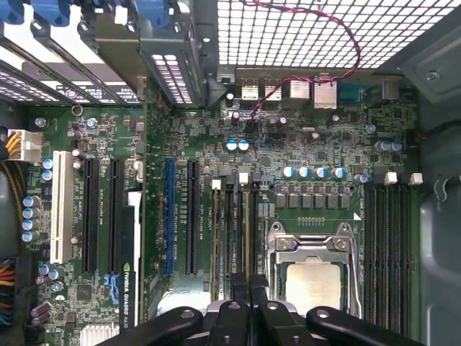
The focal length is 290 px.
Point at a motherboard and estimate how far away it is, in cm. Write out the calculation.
Position in the image: (181, 200)
Edge pixels: (39, 220), (415, 209)
Size in the image = √((415 − 39)² + (220 − 209)²) = 376 px
True size ≈ 30.7 cm
Depth = focal length × true size / size in the image = 290 × 30.7 / 376 = 23.7 cm
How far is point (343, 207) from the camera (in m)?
0.23
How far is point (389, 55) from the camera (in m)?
0.18
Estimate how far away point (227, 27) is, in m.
0.15
